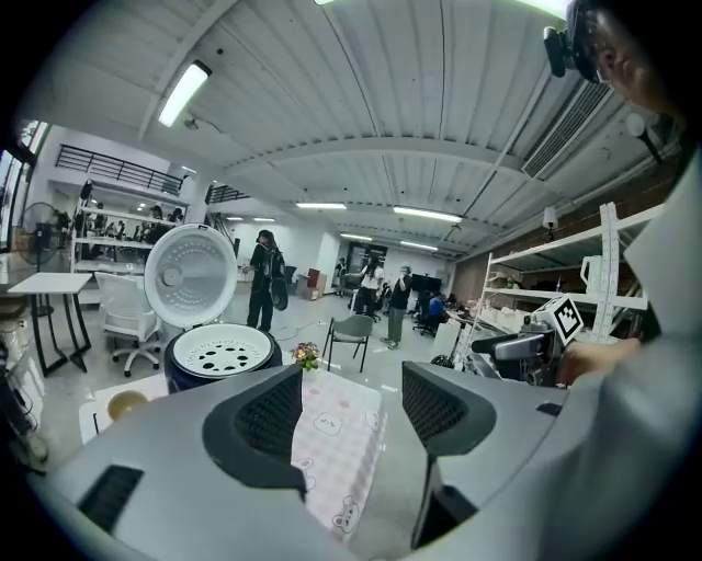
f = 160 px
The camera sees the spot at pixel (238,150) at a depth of 2.12 m.
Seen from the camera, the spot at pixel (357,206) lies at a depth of 3.97 m.
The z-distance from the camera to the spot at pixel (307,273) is 4.94 m.
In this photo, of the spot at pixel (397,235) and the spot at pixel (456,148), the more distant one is the spot at pixel (397,235).
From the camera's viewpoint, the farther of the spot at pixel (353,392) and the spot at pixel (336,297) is the spot at pixel (336,297).
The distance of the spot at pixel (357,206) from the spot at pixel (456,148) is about 2.83 m.
